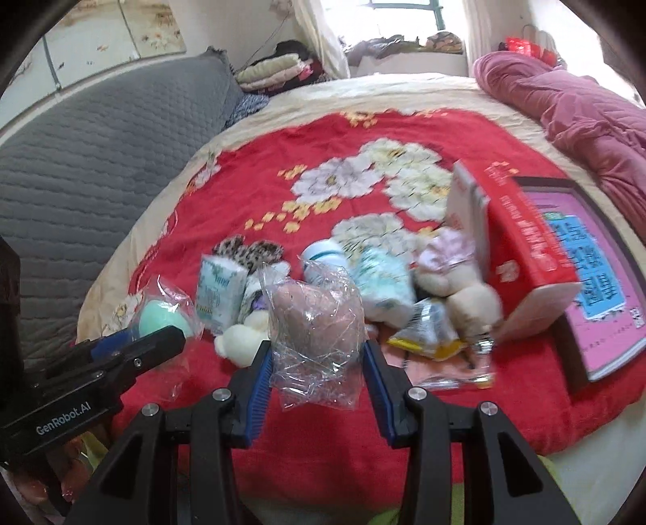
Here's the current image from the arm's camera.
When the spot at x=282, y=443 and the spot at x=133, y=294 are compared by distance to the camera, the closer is the spot at x=282, y=443.
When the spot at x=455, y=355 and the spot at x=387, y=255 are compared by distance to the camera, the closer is the spot at x=455, y=355.
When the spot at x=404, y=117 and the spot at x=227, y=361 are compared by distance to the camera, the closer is the spot at x=227, y=361.
